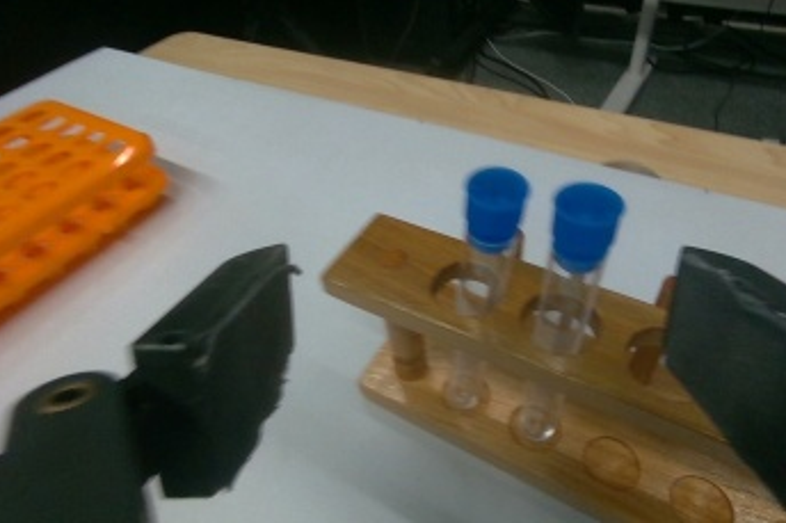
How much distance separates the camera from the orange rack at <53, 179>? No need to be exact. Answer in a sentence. The photo places the orange rack at <53, 179> at a depth of 283 mm.
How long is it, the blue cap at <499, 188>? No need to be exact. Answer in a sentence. The object referred to as the blue cap at <499, 188> is roughly 22 mm long.
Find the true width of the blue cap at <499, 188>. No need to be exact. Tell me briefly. The blue cap at <499, 188> is approximately 14 mm in width.
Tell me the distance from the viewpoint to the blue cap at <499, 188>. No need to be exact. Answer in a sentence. The range from the camera to the blue cap at <499, 188> is 125 mm.
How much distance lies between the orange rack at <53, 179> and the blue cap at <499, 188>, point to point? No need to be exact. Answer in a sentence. The vector from the orange rack at <53, 179> to the blue cap at <499, 188> has a length of 282 mm.
